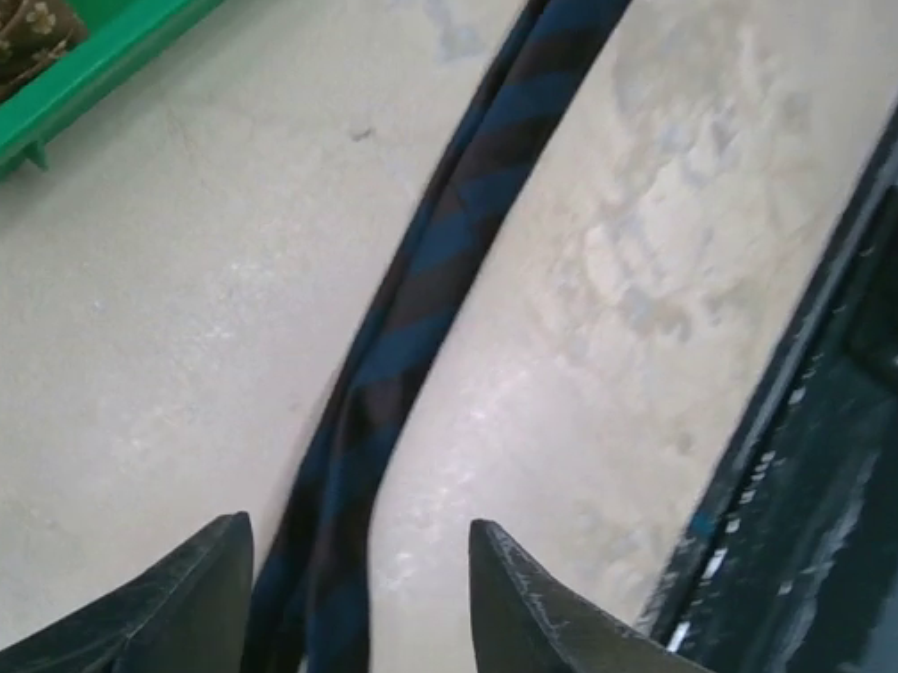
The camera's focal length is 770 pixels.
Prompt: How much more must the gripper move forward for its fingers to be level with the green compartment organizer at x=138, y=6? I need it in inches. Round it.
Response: 8

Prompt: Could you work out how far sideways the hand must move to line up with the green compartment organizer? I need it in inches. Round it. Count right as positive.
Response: -3

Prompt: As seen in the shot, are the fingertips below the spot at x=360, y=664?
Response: no

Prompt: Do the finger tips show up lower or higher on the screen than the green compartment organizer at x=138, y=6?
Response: lower

